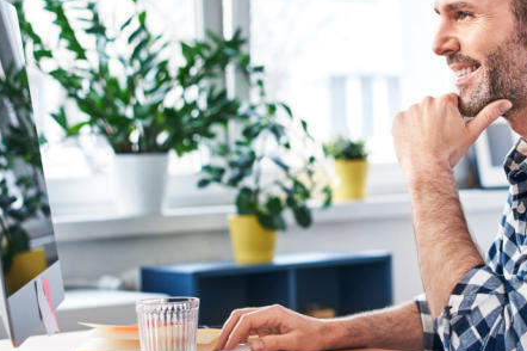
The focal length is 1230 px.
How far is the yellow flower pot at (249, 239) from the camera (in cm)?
366.6
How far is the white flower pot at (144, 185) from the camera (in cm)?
369.9
